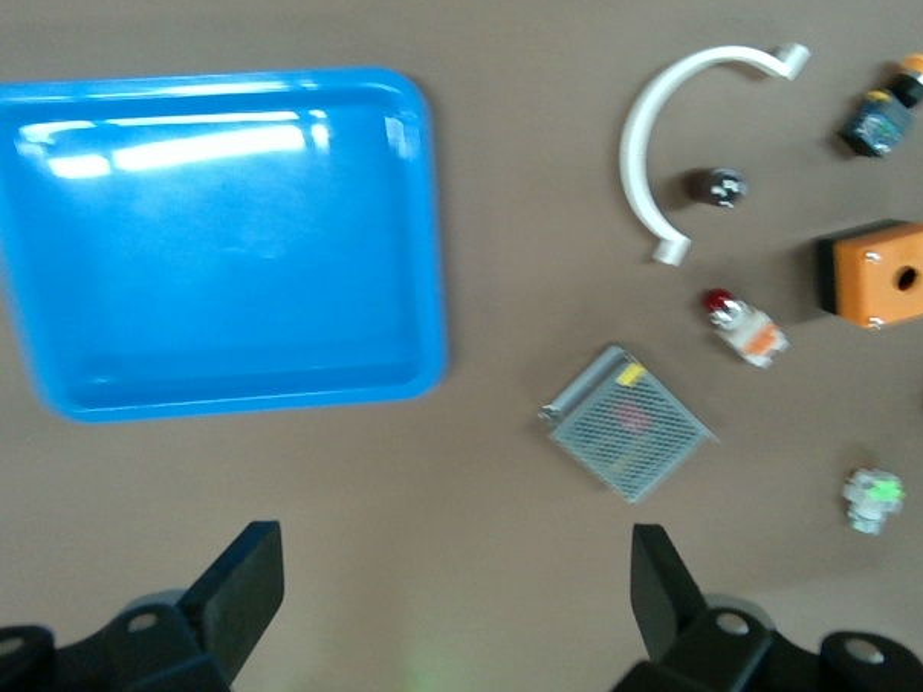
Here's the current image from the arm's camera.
L/R of the blue tray at (219, 240) w.r.t. gripper ... left
the blue tray at (219, 240) depth along approach from the gripper tips ... 13.0 inches
Hand cam up/down from the gripper axis for the blue tray at (219, 240) ... up
